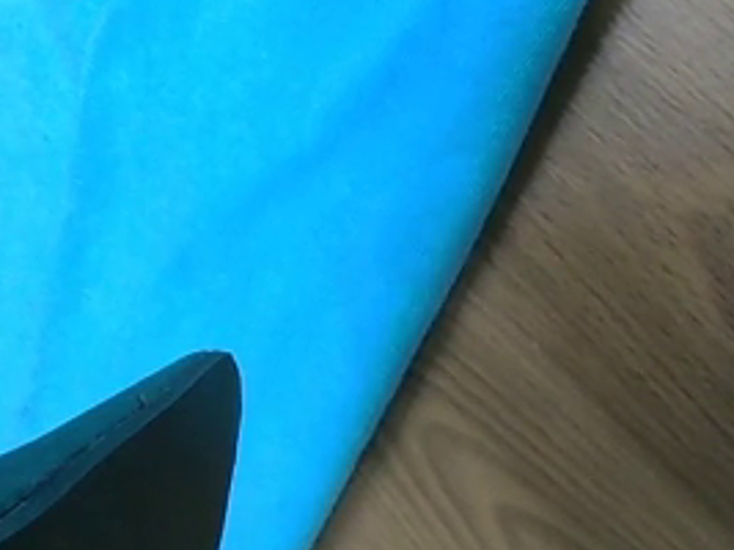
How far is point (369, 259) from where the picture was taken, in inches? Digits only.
7.2
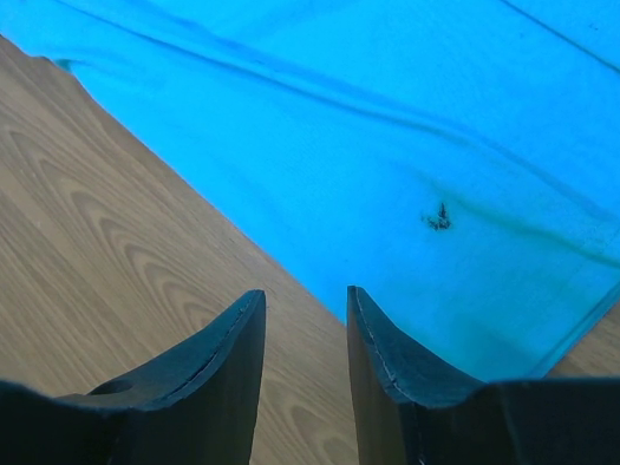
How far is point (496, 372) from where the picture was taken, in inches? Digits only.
7.5
